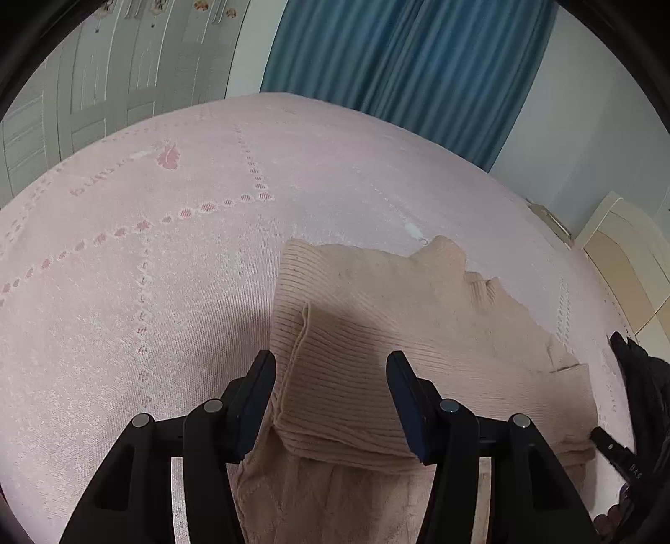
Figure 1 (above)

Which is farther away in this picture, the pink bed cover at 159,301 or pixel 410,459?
The pink bed cover at 159,301 is the farther one.
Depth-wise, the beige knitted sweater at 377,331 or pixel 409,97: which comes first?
That's the beige knitted sweater at 377,331.
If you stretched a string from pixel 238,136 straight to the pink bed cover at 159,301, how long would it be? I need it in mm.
I get 403 mm.
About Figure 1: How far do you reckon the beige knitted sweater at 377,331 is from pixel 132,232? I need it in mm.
About 234 mm, straight-line.
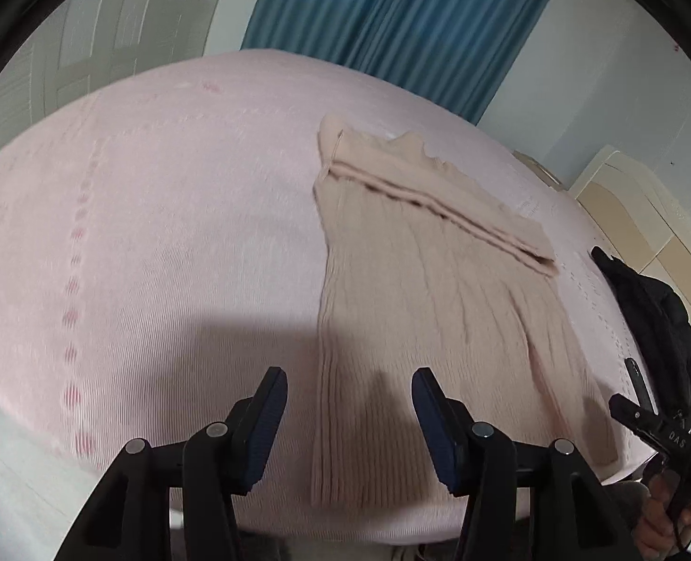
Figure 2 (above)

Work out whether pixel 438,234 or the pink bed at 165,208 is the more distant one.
The more distant is pixel 438,234.
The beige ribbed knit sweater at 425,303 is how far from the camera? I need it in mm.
Looks like 211 mm.
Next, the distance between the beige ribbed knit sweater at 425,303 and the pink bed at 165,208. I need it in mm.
I get 211 mm.
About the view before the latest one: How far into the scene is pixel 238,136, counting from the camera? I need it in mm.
It's roughly 410 mm from the lens.
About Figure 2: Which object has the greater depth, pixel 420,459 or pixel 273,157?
Pixel 273,157, by depth.
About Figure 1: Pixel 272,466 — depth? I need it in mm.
Maybe 107 mm.
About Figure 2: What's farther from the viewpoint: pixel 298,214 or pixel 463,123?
The more distant is pixel 463,123.
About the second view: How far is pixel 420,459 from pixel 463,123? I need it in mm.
I get 1495 mm.
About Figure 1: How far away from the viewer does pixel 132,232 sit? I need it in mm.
186 mm.
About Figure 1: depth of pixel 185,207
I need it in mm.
That's 229 mm.
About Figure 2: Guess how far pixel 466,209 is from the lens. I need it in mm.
Pixel 466,209 sits about 336 mm away.
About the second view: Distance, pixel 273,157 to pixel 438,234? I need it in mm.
Just about 193 mm.
